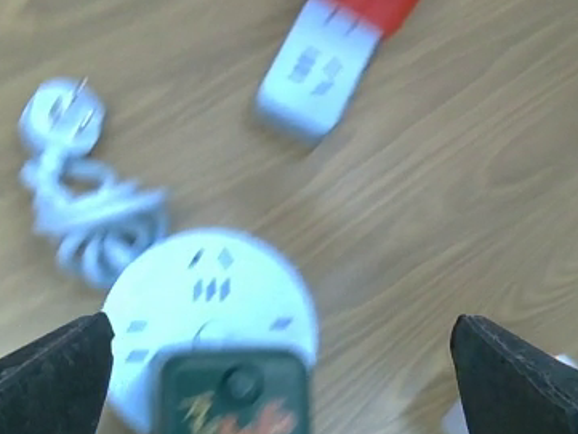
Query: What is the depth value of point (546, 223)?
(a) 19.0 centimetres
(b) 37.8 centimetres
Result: (b)
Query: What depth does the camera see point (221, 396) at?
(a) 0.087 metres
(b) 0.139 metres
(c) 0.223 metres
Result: (c)
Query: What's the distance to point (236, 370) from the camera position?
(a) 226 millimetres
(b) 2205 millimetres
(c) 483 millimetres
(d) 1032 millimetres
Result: (a)
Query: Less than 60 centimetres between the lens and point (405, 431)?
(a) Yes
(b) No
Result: (a)
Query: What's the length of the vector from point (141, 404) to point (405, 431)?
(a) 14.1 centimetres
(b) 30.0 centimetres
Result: (a)
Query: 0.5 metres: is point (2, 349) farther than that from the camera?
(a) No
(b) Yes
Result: (a)
